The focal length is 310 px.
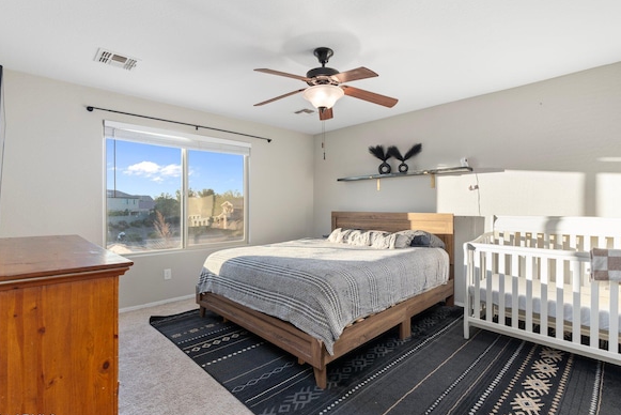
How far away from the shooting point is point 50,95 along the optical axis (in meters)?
3.11

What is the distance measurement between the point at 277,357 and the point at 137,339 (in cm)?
130

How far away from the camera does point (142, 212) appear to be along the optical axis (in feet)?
12.3

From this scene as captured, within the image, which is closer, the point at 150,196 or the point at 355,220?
the point at 150,196

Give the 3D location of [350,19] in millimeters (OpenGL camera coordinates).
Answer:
(259, 1209, -2036)

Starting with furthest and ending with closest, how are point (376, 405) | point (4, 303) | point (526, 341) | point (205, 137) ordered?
point (205, 137)
point (526, 341)
point (376, 405)
point (4, 303)

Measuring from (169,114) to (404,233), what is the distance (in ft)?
10.2

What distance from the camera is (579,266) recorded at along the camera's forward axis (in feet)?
7.05

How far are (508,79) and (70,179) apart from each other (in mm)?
4421

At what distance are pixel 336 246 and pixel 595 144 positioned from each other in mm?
2640

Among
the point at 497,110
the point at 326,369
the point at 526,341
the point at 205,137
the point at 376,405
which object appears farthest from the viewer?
the point at 205,137

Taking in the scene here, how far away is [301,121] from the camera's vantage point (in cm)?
452

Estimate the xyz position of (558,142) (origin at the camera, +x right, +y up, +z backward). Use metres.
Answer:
(2.38, 0.62, -2.94)

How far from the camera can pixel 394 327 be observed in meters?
2.96

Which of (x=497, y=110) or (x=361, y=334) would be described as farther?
(x=497, y=110)

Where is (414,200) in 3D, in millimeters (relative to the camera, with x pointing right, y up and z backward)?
(1360, 90, -4055)

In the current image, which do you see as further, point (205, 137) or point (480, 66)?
point (205, 137)

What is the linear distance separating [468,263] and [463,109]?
186cm

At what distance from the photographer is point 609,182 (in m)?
2.66

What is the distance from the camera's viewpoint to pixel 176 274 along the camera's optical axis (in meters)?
3.91

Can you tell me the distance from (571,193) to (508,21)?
1791mm

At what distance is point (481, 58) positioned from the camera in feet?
8.39

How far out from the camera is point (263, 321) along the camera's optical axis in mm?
2490
